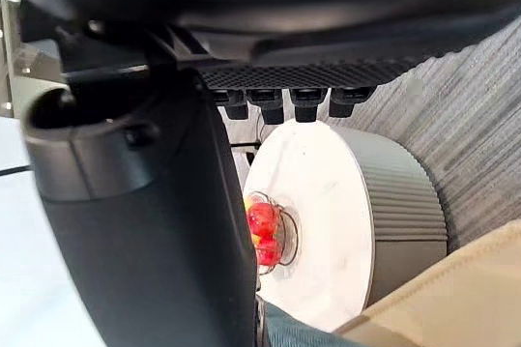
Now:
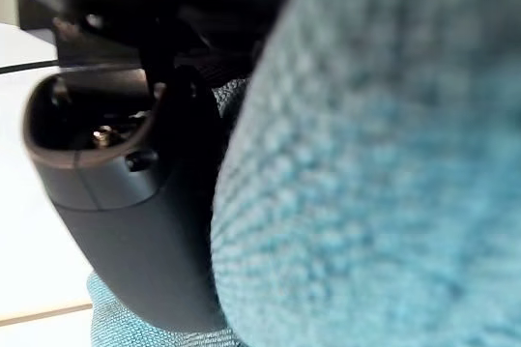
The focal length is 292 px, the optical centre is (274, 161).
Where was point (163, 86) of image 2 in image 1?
moved
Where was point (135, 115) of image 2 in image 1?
moved
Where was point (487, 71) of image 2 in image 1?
out of view
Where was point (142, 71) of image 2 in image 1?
moved
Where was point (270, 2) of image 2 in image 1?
moved
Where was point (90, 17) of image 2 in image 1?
on the gripper
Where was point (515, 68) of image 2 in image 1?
out of view
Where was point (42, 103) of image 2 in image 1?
on the gripper
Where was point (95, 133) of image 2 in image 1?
moved
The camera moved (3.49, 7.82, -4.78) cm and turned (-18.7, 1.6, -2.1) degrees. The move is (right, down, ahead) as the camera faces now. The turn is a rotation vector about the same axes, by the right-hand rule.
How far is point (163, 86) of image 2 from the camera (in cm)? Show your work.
Match in image 1: it moved, so can't triangulate
Depth by eye ≈ 5.3 cm
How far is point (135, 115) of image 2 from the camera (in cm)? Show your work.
Match in image 1: it moved, so can't triangulate
Depth by eye ≈ 5.4 cm
